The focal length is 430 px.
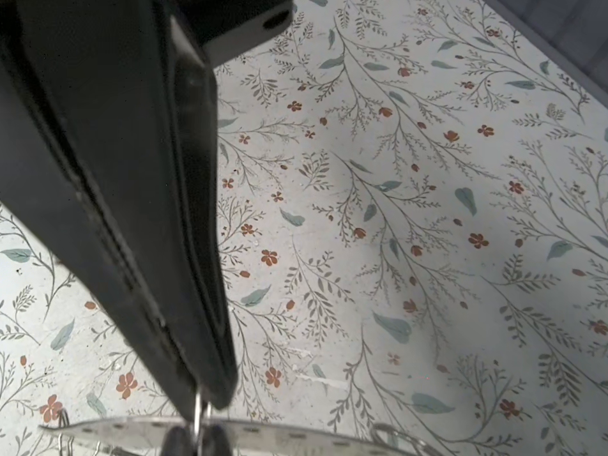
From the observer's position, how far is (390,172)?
0.50 metres

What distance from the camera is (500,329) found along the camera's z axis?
424mm

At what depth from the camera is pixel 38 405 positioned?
32.0 centimetres

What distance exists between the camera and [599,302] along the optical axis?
1.484ft

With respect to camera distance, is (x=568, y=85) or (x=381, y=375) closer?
(x=381, y=375)

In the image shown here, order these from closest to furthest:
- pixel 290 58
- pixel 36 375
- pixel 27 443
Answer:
pixel 27 443 < pixel 36 375 < pixel 290 58

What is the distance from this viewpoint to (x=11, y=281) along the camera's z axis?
0.36 metres

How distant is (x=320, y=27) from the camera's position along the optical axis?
61.2 centimetres

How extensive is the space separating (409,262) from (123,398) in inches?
11.15

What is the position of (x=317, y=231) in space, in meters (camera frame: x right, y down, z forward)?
(0.008, 0.002, 0.445)

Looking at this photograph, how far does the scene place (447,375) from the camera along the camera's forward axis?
395mm

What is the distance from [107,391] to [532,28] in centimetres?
70.4

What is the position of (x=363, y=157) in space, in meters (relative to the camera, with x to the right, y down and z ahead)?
(0.059, -0.074, 0.501)

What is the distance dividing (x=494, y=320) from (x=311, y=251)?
161 mm

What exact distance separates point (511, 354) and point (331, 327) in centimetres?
14.5

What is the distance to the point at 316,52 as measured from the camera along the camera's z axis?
22.98 inches

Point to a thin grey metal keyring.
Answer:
(304, 446)

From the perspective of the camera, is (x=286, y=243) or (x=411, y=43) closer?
(x=286, y=243)
